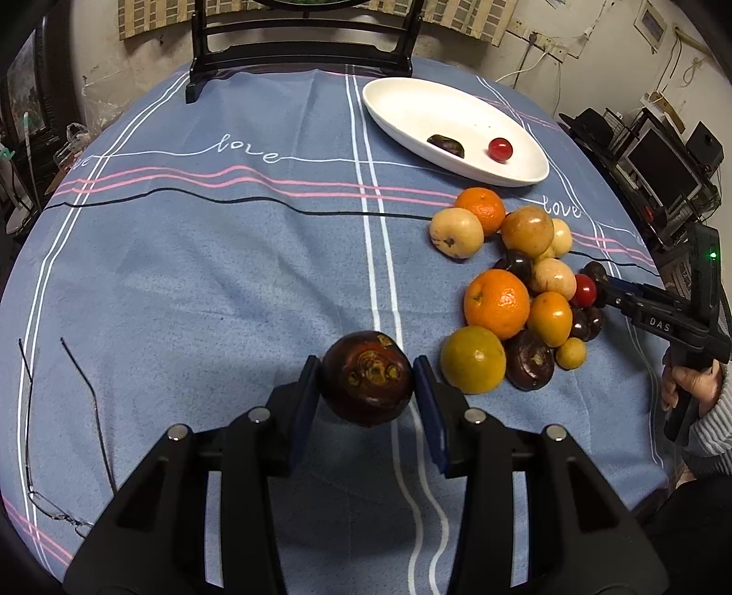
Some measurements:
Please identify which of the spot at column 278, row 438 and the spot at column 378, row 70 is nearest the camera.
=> the spot at column 278, row 438
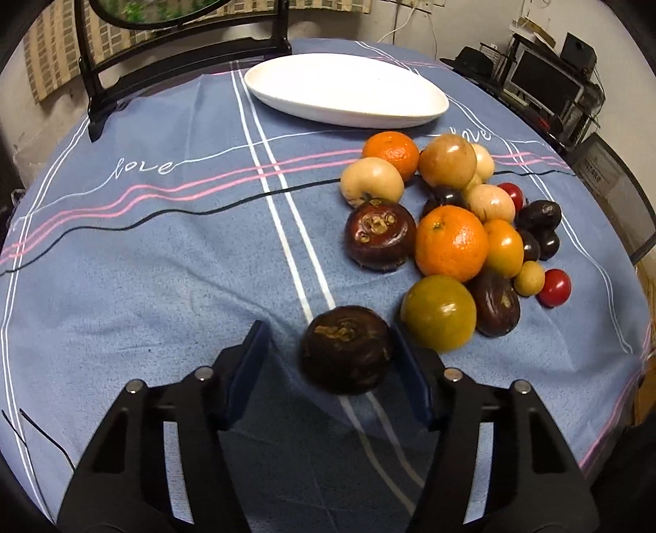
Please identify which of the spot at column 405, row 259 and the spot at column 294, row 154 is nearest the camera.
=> the spot at column 405, row 259
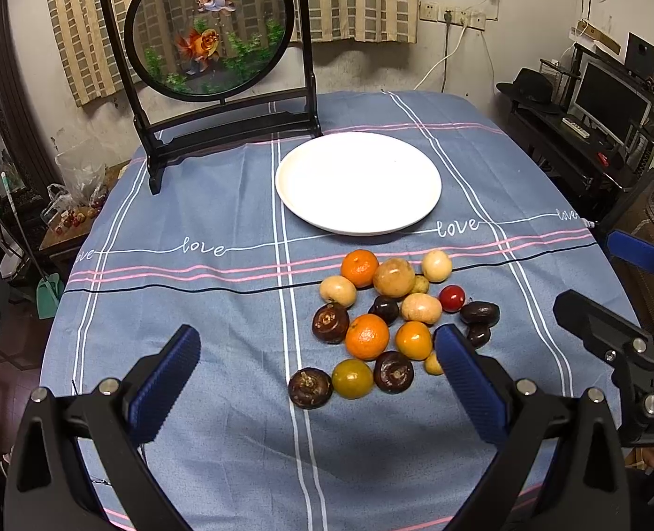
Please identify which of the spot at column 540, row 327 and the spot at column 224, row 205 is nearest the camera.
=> the spot at column 540, row 327
